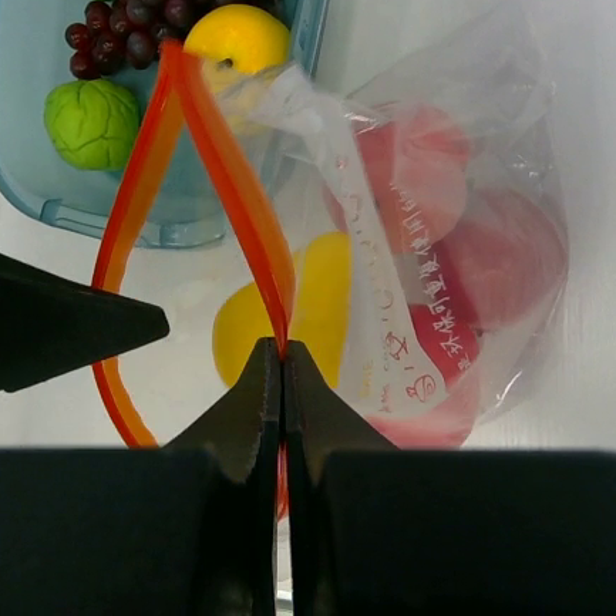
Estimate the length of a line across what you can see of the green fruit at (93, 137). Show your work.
Actual size ~ 6.4 cm
Edge pixels: (93, 80), (93, 170)
Apparent size = 170 - 80 = 90 px
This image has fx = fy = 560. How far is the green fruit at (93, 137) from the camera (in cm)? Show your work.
Depth = focal length * actual size / apparent size = 560 * 6.4 / 90 = 39.8 cm
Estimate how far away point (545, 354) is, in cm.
34.3
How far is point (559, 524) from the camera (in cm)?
3.2
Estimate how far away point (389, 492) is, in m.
0.033
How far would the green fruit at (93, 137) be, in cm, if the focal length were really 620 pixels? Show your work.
Depth = focal length * actual size / apparent size = 620 * 6.4 / 90 = 44.1 cm
